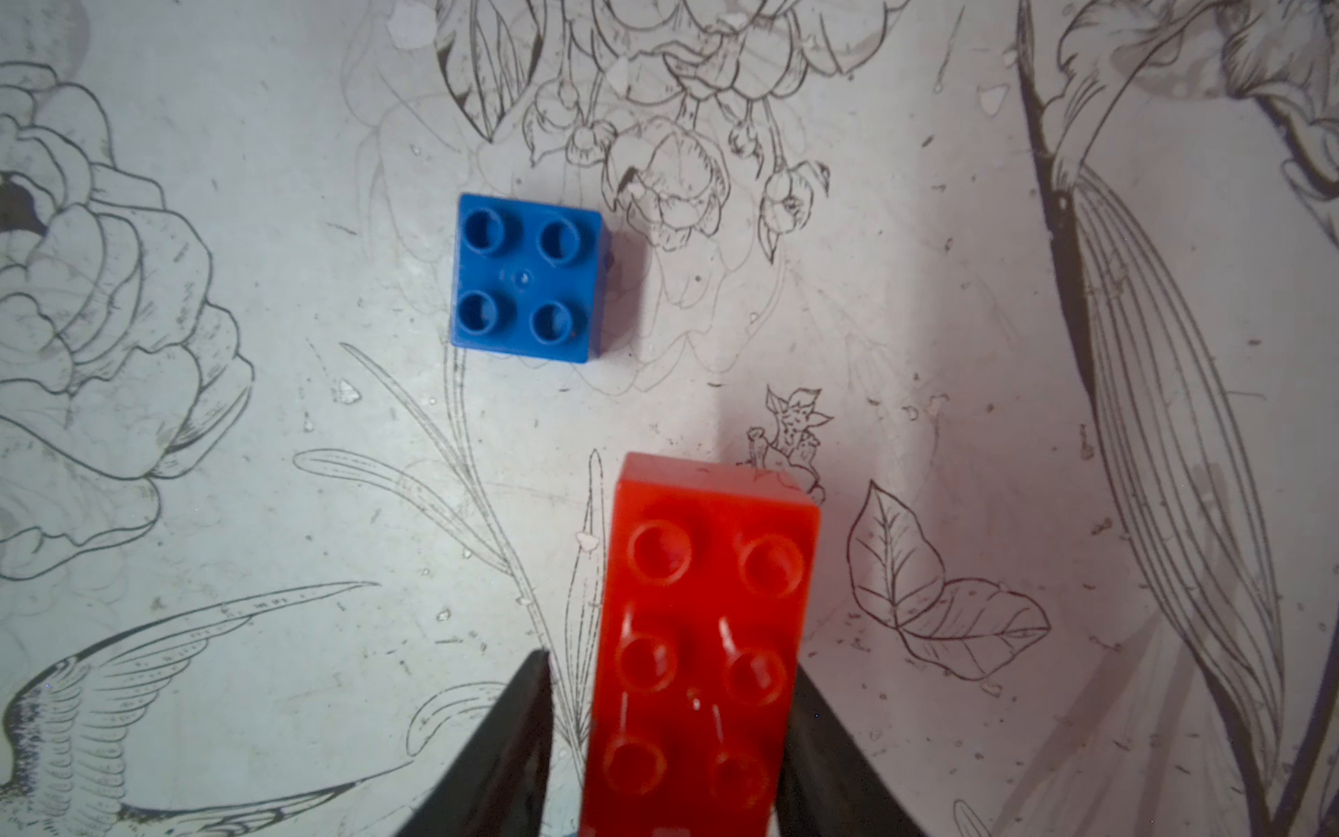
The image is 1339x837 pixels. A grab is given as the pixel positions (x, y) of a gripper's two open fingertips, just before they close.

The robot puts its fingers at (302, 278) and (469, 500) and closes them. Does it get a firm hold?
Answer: No

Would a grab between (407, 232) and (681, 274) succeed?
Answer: Yes

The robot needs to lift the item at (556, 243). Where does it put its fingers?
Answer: [[431, 268], [648, 305]]

